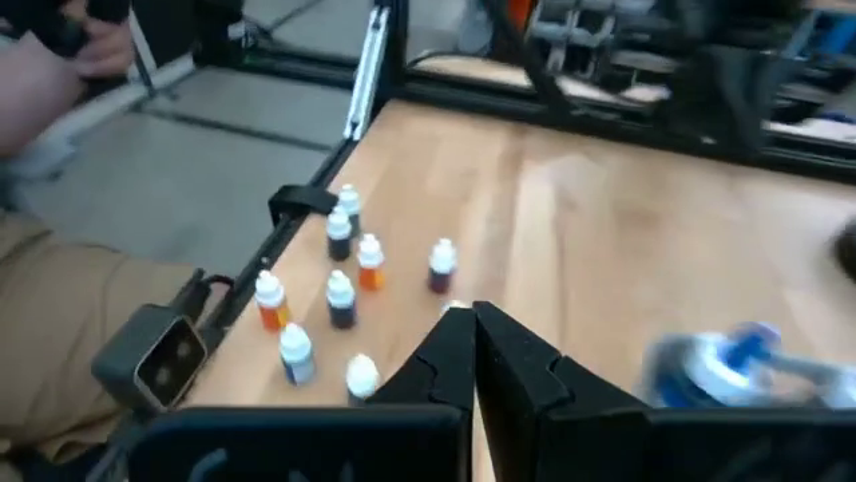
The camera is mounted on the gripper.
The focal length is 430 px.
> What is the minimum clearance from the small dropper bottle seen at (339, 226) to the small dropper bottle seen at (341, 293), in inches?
2.2
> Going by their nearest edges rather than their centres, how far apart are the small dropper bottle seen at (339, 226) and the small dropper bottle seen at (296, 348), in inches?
3.8
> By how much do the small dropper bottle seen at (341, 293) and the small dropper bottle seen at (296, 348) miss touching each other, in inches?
1.3
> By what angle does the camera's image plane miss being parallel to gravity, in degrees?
44
